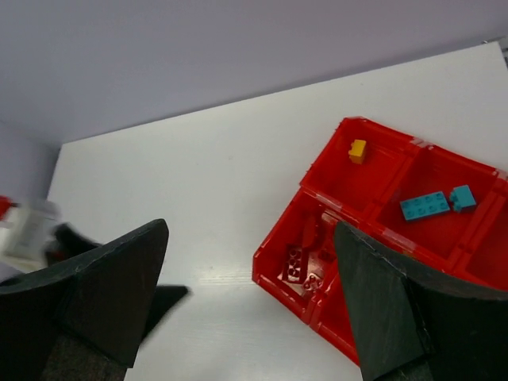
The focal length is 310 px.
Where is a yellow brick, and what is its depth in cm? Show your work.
Position in the image: (357, 152)
Edges: (353, 162), (361, 140)
Apparent size = sqrt((361 - 353)**2 + (162 - 140)**2) = 23 px
Physical size ~ 4.1 cm
Depth = focal length * physical size / apparent size = 310 * 4.1 / 23 = 55.3 cm
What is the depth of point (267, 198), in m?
0.60
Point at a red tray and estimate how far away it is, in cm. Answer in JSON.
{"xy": [464, 245], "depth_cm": 38.8}
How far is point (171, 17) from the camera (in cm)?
52.9
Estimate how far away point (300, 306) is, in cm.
47.6
